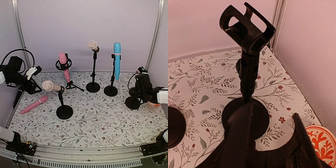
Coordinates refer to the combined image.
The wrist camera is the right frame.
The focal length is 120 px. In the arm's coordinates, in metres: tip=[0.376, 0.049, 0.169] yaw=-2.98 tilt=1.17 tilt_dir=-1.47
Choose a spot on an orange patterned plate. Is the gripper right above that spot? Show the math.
Orange patterned plate: at (324, 147)
Spot straight below the gripper: (251, 159)
Error right in the picture ≈ 0.163 m
Error up in the picture ≈ 0.011 m
Picture right, in the arm's axes = (cos(yaw), sin(yaw)) = (cos(-2.98), sin(-2.98)) = (-0.987, -0.161)
Picture up, in the arm's axes = (-sin(yaw), cos(yaw)) = (0.161, -0.987)
Move = error right × picture right + error up × picture up = 0.163 × (-0.987, -0.161) + 0.011 × (0.161, -0.987) = (-0.159, -0.037) m
New position = tip + move = (0.376, 0.049) + (-0.159, -0.037) = (0.217, 0.012) m
Distance to move = √((-0.159)² + (-0.037)²) = 0.163 m
Lined up (within 0.02 m)? 0.163 ≥ 0.02, so no
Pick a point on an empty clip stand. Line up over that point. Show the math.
Empty clip stand: at (247, 38)
Spot straight below the gripper: (251, 159)
Error right in the picture ≈ -0.019 m
Error up in the picture ≈ 0.072 m
Picture right, in the arm's axes = (cos(yaw), sin(yaw)) = (cos(-2.98), sin(-2.98)) = (-0.987, -0.161)
Picture up, in the arm's axes = (-sin(yaw), cos(yaw)) = (0.161, -0.987)
Move = error right × picture right + error up × picture up = -0.019 × (-0.987, -0.161) + 0.072 × (0.161, -0.987) = (0.030, -0.068) m
New position = tip + move = (0.376, 0.049) + (0.030, -0.068) = (0.406, -0.019) m
Distance to move = √(0.030² + (-0.068)²) = 0.074 m
Lined up before moving (within 0.02 m)? 0.074 ≥ 0.02, so no
